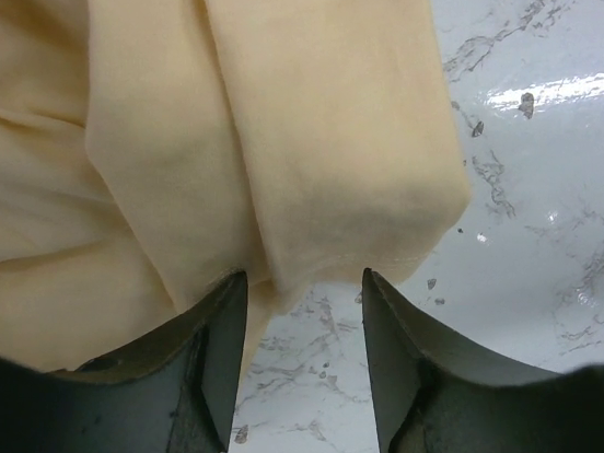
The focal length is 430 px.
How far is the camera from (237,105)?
100 mm

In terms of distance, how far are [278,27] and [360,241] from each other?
0.064 metres

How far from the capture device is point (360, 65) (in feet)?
0.368

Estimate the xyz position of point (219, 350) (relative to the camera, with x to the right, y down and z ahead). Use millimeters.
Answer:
(-20, 30, 102)

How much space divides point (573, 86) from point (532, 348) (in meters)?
0.141

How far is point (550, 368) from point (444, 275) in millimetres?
115

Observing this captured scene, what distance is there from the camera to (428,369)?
0.230ft

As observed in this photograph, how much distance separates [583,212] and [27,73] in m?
0.234

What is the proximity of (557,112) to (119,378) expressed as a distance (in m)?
0.196

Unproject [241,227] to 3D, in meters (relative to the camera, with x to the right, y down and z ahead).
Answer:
(-0.017, 0.000, 0.121)

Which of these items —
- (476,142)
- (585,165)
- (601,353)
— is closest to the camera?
(476,142)

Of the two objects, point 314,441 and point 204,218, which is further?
point 314,441

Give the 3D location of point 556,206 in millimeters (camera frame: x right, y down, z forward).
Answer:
(122, -10, 202)

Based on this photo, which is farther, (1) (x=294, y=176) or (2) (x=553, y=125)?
(2) (x=553, y=125)

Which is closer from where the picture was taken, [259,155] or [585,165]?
[259,155]

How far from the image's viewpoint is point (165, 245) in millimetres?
114

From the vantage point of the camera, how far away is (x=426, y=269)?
0.192 metres

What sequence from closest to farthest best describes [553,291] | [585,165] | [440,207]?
[440,207] → [585,165] → [553,291]

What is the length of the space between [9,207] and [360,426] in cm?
18.3

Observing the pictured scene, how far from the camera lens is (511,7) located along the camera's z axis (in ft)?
0.520

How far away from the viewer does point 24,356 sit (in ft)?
0.472

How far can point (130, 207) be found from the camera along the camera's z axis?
10.4cm

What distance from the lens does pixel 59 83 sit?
0.105 m
